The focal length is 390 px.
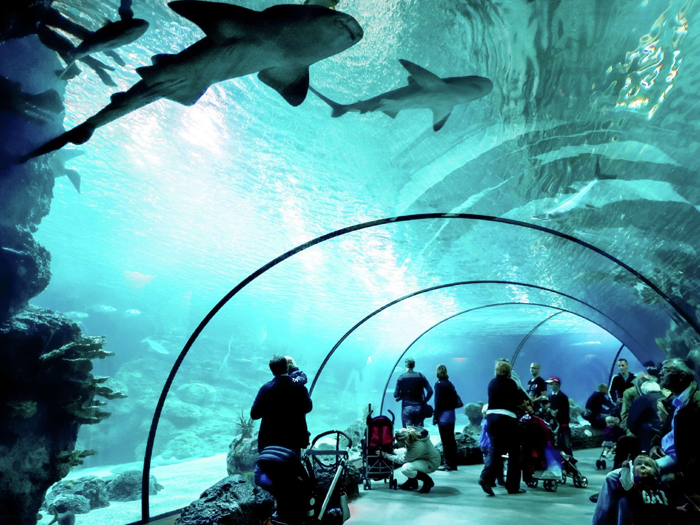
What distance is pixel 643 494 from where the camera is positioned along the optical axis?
2.95m

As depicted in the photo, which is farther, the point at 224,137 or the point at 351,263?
the point at 351,263

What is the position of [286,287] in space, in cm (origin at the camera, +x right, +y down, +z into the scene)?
(-468, 188, 2983)

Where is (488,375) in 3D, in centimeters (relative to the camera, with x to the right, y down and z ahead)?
(1759, 1426, 4814)

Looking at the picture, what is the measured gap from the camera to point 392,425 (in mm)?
6878

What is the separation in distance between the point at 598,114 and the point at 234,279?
98.0 ft

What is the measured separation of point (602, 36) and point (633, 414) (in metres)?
4.75

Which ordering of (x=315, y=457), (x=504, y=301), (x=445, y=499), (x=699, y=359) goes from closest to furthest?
(x=315, y=457), (x=445, y=499), (x=699, y=359), (x=504, y=301)

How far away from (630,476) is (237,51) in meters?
5.10

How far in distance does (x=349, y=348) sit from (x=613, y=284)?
235ft

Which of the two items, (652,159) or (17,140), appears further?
(17,140)

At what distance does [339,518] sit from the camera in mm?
3333

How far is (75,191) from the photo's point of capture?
69.8ft

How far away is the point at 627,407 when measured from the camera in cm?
581

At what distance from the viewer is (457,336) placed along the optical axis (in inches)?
1283

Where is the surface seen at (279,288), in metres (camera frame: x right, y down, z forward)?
(-5.65, 2.10, 32.11)

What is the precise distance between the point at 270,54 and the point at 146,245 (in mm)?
31358

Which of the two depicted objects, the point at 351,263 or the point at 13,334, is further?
the point at 351,263

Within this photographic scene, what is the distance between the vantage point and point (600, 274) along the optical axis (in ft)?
28.1

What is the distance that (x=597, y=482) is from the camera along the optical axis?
6700mm

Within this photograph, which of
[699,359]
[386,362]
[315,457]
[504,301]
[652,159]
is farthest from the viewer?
[386,362]

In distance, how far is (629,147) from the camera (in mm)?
4579

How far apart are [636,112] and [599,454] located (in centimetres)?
951
